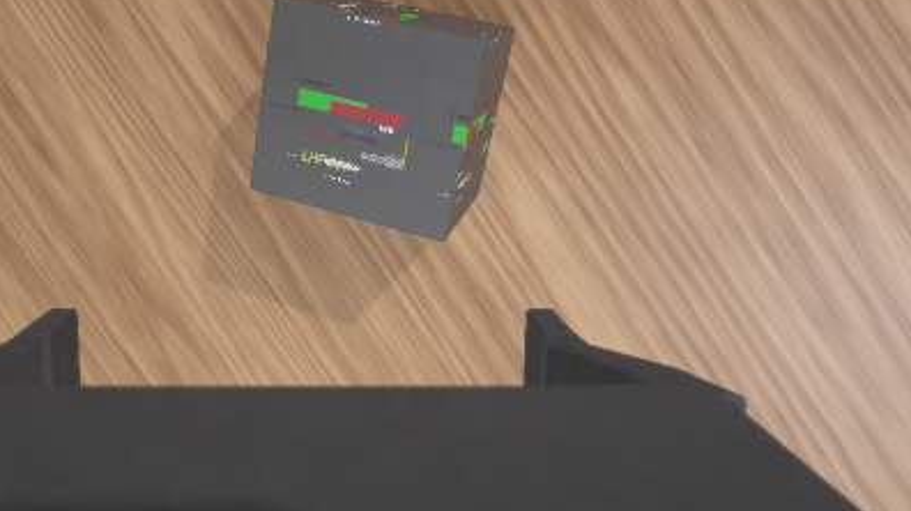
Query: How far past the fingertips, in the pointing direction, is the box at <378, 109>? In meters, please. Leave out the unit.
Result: 0.107
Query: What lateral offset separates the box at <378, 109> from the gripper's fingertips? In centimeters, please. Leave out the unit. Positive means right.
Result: 1.8
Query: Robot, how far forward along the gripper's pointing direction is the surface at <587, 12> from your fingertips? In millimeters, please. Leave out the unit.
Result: 144
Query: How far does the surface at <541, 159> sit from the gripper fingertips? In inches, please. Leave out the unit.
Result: 7.1
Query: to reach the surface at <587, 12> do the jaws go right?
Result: Yes
